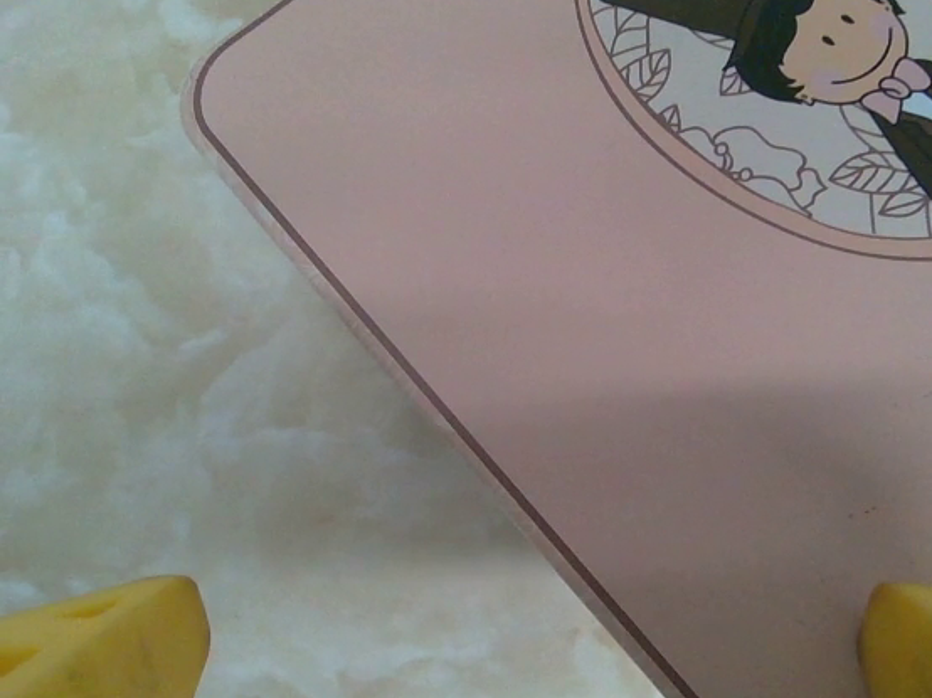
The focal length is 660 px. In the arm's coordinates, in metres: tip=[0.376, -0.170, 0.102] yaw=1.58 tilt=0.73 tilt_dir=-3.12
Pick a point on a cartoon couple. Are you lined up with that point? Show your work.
Cartoon couple: at (875, 83)
Spot straight below the gripper: (535, 590)
Error right in the image ≈ 0.055 m
Error up in the image ≈ 0.080 m
Image right, in the arm's axes = (cos(yaw), sin(yaw)) = (cos(1.58), sin(1.58)) = (-0.009, 1.000)
Image up, in the arm's axes = (-sin(yaw), cos(yaw)) = (-1.000, -0.009)
Move = error right × image right + error up × image up = 0.055 × (-0.009, 1.000) + 0.080 × (-1.000, -0.009) = (-0.080, 0.054) m
Goal = tip + move = (0.376, -0.170) + (-0.080, 0.054) = (0.296, -0.116) m
Distance to move = √((-0.080)² + 0.054²) = 0.097 m
Lined up (within 0.02 m)? 0.097 ≥ 0.02, so no
